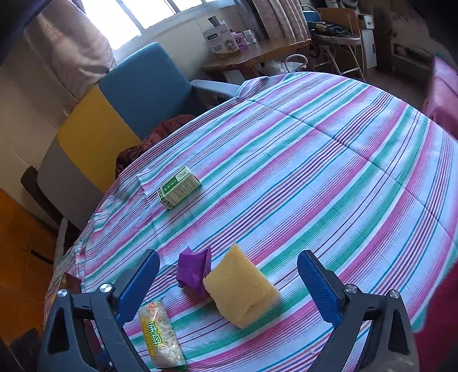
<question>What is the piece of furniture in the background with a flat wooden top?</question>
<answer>A table or desk</answer>
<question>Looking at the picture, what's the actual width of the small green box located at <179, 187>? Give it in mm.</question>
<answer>44 mm.</answer>
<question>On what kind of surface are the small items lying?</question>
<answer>A striped cloth</answer>
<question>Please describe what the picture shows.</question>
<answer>The picture shows several small items, including a tan packet, a purple object and a small green and white box, lying on a multicoloured striped cloth in a room, with black gripper parts visible at the lower edge and cushions and furniture in the background.</answer>
